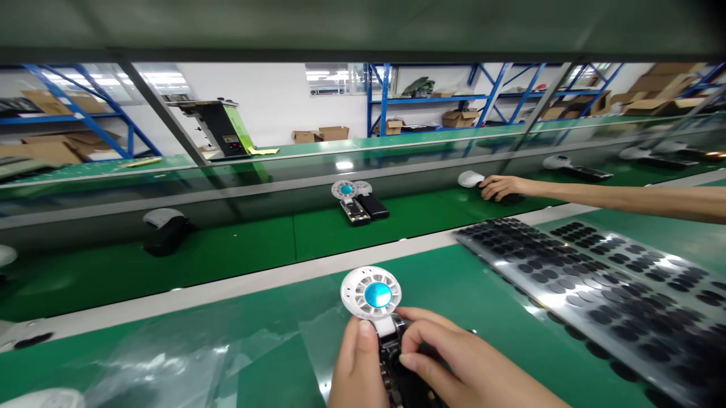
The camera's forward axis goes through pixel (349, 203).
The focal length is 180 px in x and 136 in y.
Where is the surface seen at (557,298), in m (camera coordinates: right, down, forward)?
(0.268, 0.162, 0.230)

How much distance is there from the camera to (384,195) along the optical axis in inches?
19.97

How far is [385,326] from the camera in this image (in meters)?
0.18

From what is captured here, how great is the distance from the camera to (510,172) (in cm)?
137.9

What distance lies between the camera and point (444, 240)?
341 millimetres

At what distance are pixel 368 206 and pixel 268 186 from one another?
76.0 cm

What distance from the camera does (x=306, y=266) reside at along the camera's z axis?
1.000ft

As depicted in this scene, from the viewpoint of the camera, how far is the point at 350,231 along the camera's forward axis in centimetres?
38.7

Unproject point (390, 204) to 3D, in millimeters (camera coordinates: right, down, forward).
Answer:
(101, 0, 461)

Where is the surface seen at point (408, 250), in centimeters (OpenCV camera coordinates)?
(10.5, 11.0, 32.5)

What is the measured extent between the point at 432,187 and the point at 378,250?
35.5cm

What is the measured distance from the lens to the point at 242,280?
0.944 feet

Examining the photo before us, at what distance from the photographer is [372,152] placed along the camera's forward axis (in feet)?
11.16

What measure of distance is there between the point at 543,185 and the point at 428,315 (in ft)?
1.51

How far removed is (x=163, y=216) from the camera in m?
0.40
